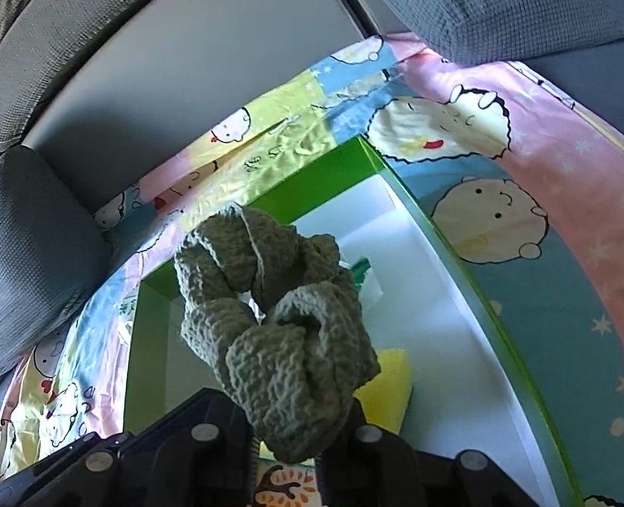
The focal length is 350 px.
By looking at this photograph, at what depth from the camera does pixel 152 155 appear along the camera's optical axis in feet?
1.85

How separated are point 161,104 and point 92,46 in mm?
184

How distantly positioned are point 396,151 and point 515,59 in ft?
0.68

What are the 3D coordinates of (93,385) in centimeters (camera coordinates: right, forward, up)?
(-27.3, 34.9, -16.3)

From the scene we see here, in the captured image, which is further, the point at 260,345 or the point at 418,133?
the point at 418,133

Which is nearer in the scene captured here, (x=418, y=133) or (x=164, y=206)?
(x=418, y=133)

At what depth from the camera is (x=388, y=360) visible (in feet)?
0.52

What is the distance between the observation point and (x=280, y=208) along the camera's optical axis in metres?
0.24

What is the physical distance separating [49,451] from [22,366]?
294mm

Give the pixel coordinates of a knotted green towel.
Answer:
[278,328]

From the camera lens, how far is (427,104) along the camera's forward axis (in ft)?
1.18

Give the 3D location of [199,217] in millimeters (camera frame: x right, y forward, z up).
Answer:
(-152, 453, 50)

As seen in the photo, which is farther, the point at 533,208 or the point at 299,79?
the point at 299,79

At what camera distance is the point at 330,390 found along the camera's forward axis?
2.72 inches

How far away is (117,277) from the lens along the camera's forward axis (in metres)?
0.48

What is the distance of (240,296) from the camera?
4.10 inches

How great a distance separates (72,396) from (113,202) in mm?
387

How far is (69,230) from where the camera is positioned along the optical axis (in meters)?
0.50
